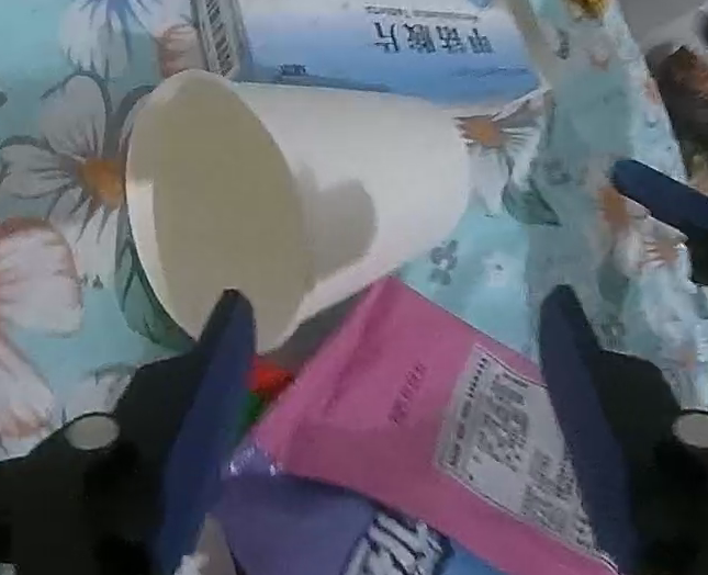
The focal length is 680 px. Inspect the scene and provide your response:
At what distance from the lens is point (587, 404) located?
0.308 ft

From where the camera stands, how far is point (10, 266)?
166 millimetres

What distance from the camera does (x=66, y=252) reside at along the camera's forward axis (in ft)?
0.580

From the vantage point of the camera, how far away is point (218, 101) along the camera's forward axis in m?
0.150

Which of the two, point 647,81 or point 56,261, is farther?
point 647,81

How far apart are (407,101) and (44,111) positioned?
0.362 ft

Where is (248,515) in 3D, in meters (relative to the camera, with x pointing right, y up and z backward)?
(-0.023, -0.050, -0.139)

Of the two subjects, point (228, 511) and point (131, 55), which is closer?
point (228, 511)

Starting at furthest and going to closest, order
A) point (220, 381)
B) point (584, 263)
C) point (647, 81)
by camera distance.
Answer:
1. point (647, 81)
2. point (584, 263)
3. point (220, 381)

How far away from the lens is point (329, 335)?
19.2cm

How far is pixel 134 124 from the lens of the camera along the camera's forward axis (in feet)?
0.595

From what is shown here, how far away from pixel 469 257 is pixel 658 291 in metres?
0.147

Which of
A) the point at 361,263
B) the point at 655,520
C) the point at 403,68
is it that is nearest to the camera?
the point at 655,520

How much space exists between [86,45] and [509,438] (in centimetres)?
17.5

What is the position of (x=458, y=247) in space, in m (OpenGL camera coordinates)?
(0.041, 0.015, -0.263)

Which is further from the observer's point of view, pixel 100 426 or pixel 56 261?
pixel 56 261

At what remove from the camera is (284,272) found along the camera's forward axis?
149 mm

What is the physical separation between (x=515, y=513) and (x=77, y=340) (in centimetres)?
12.5

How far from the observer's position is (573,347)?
10.1cm

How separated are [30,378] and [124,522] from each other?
4.31 inches

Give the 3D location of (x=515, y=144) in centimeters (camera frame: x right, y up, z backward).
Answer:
(7.3, 6.4, -29.5)

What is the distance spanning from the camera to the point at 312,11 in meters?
0.209

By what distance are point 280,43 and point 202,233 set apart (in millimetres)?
71
